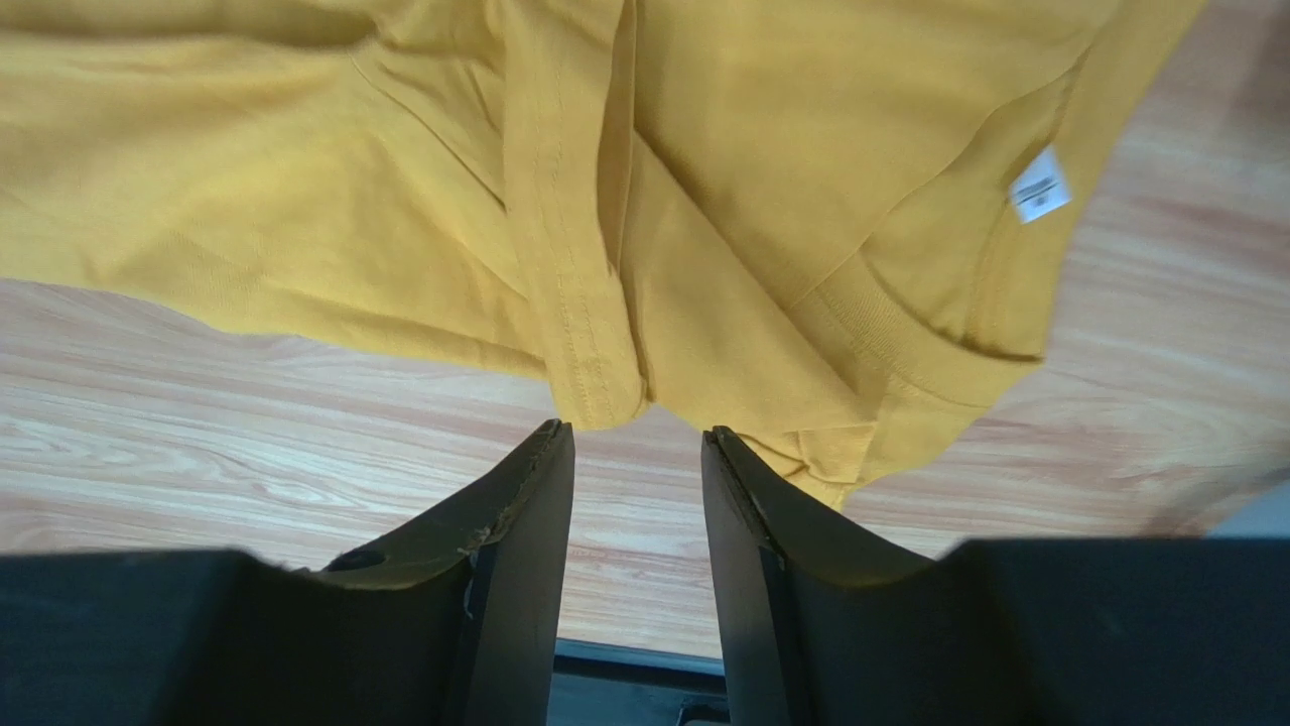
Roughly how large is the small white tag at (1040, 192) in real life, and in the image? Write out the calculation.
Actual span ≈ 1.5 cm
Endpoints: (1028, 166), (1049, 212)
Span in pixels = √((1049 − 1028)² + (212 − 166)²) = 51 px
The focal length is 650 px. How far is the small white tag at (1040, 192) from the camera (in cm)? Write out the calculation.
Distance from the camera = focal length × actual span ÷ span in pixels = 650 × 1.5 ÷ 51 = 19.1 cm
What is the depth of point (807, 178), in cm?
20.8
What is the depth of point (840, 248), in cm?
22.1
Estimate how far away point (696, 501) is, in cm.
28.3
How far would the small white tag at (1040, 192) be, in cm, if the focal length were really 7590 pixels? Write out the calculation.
Distance from the camera = focal length × actual span ÷ span in pixels = 7590 × 1.5 ÷ 51 = 223.2 cm
